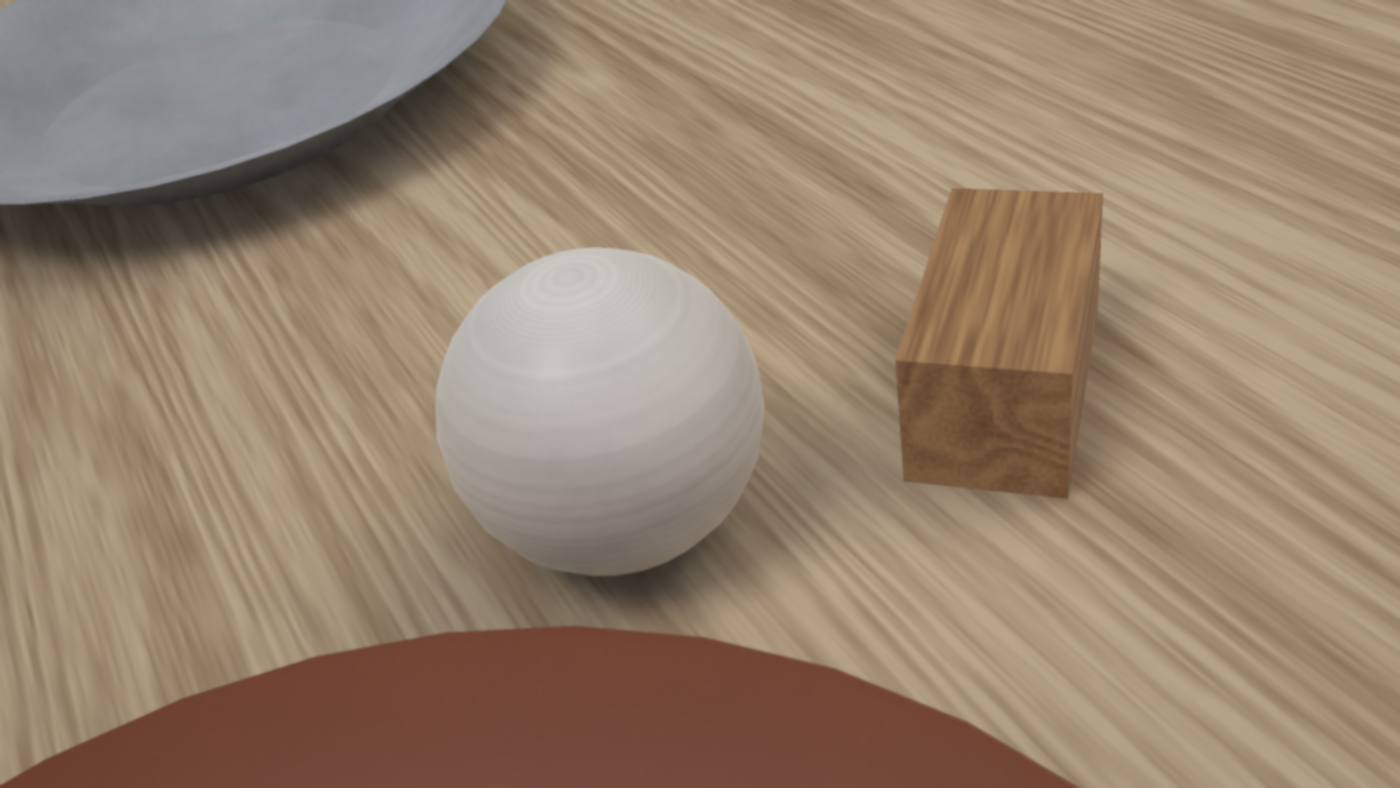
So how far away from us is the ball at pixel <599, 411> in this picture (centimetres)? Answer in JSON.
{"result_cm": 20.4}
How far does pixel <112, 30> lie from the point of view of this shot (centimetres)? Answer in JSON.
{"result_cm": 46.1}
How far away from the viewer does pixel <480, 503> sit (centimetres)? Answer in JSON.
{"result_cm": 21.7}
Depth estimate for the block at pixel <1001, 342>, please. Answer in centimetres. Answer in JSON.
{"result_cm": 23.0}
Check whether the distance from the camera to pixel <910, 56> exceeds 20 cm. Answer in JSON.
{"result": true}
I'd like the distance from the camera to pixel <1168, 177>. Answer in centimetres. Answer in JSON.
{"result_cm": 31.4}
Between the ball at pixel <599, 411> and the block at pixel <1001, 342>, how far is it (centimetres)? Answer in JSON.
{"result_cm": 7.2}
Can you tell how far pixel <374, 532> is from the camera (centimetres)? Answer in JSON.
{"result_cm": 25.8}
